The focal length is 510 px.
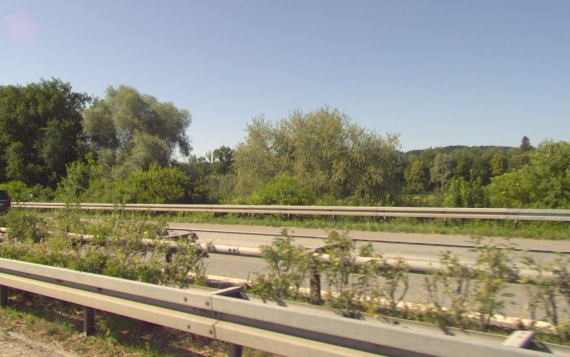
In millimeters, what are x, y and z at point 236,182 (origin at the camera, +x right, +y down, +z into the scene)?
(-3916, 333, 40414)

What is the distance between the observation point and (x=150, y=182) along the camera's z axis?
1259 inches

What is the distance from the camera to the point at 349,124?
114 feet

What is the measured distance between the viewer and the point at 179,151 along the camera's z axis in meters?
63.4

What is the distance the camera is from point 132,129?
53.8 m

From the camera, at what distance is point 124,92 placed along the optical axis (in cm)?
5766

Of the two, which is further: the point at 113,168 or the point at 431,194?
the point at 113,168

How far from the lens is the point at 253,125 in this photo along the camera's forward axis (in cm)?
3690

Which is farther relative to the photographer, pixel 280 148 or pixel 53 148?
pixel 53 148

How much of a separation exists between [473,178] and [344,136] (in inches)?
472

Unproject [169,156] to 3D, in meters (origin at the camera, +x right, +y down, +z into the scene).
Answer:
(-12.46, -2.32, 53.45)

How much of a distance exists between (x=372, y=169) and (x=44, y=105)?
4000 centimetres

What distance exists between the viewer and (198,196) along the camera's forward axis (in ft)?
101

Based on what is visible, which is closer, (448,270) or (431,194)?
(448,270)

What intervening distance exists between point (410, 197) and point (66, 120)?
128ft

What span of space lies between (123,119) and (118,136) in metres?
3.31

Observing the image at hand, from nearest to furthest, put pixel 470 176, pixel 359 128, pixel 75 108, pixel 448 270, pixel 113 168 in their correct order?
pixel 448 270, pixel 470 176, pixel 359 128, pixel 113 168, pixel 75 108

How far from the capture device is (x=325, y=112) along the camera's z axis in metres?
38.0

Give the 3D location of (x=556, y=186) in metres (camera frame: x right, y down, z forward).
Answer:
(10.80, 0.33, 21.57)

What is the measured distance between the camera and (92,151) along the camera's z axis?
175 ft

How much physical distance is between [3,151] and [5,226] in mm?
55595

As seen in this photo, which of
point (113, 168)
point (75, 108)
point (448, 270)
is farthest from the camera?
point (75, 108)

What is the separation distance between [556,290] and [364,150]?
30.6m
